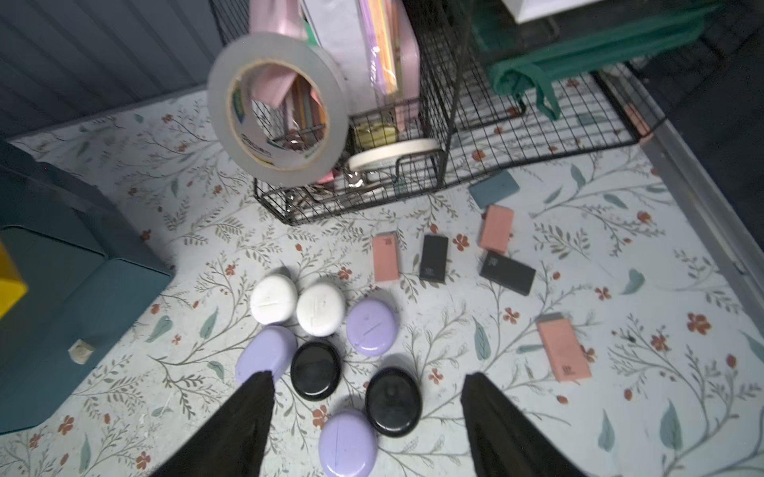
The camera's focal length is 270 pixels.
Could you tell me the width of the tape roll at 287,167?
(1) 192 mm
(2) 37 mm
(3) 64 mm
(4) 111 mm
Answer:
(4)
